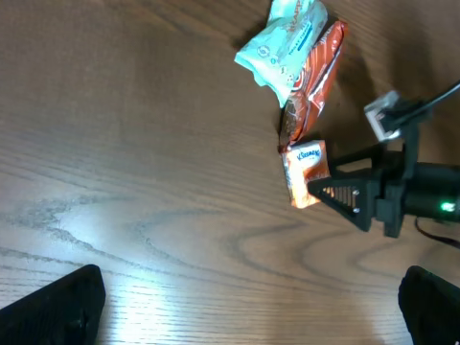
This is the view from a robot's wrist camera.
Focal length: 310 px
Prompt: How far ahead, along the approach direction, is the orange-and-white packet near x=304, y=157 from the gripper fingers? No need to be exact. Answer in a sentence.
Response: The along-axis distance from the fingertips to the orange-and-white packet near x=304, y=157 works out to 0.27 meters.

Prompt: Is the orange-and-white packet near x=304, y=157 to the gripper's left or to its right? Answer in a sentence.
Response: The orange-and-white packet near x=304, y=157 lies to the gripper's right.

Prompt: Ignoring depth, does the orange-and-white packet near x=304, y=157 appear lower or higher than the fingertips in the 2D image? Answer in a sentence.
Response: The orange-and-white packet near x=304, y=157 is higher in the 2D image.

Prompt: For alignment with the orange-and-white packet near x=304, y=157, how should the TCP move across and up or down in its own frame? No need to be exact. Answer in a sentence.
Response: To center the orange-and-white packet near x=304, y=157 on the tool axis, the gripper moves 0.06 meters to the right and 0.07 meters down.

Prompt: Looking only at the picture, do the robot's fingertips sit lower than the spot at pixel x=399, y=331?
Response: No.

